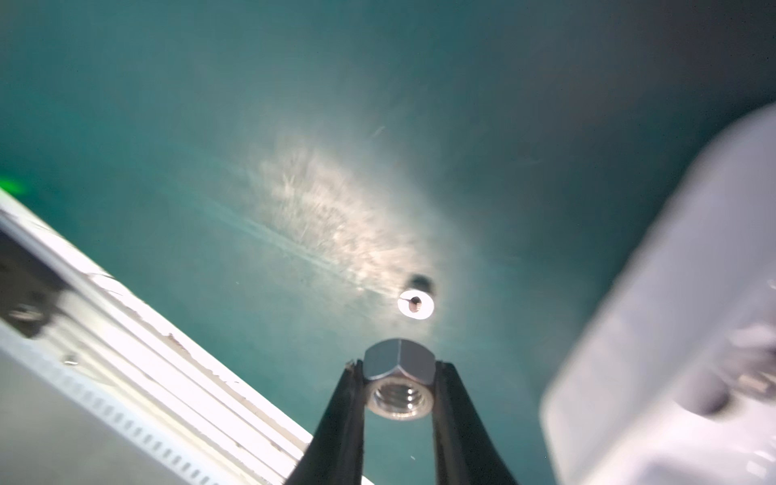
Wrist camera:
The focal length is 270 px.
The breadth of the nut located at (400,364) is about 0.022 m.
